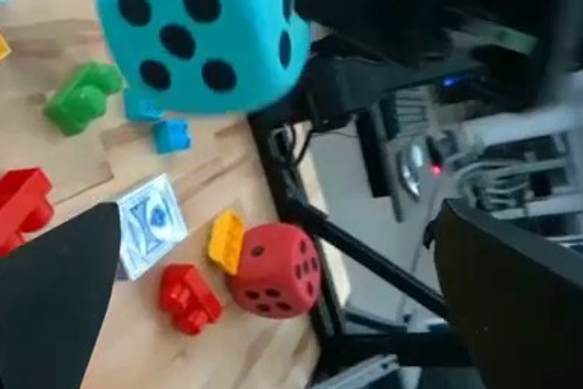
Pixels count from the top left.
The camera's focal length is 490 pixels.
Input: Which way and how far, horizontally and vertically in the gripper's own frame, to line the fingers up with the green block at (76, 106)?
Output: 13.0 centimetres left and 5.4 centimetres down
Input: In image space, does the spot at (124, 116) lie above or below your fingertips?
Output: above
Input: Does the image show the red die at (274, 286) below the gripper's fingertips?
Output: yes
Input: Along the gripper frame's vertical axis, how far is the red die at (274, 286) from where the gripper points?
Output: 27.4 centimetres down
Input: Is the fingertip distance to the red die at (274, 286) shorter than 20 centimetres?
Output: no
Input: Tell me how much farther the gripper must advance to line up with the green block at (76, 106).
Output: about 26.9 centimetres
